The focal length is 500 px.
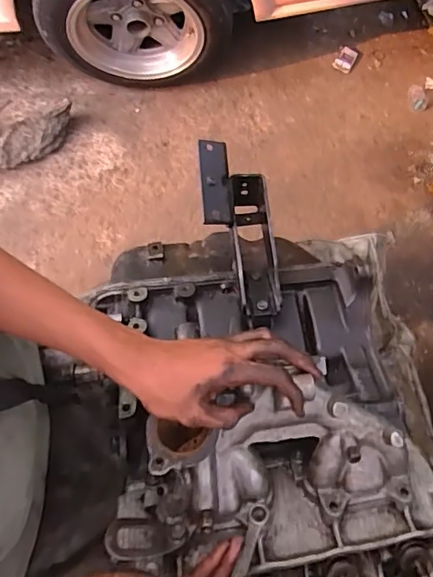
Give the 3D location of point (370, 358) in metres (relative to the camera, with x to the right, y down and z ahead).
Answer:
(0.193, 0.080, 0.623)

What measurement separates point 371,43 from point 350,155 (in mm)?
430

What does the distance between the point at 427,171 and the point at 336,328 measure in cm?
101.5

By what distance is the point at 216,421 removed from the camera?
455 mm

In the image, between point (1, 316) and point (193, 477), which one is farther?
point (193, 477)

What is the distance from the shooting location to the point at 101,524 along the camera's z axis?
765mm

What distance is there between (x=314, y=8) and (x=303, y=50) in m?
0.32

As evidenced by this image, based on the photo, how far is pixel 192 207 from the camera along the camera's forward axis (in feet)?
4.71

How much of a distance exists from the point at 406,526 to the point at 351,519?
0.05 metres

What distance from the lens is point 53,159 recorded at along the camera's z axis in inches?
57.06

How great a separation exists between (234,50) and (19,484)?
4.872 feet

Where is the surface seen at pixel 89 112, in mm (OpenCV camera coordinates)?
(-368, -536, 1465)

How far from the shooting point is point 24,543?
0.52 meters

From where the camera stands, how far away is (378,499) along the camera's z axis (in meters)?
0.51

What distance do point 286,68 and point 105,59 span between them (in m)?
0.56

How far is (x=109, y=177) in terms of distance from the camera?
4.724 ft

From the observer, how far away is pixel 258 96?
150.7cm

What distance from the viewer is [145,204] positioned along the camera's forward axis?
56.26 inches

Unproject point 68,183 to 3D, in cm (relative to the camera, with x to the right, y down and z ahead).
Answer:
(-40.7, -31.2, 143.7)
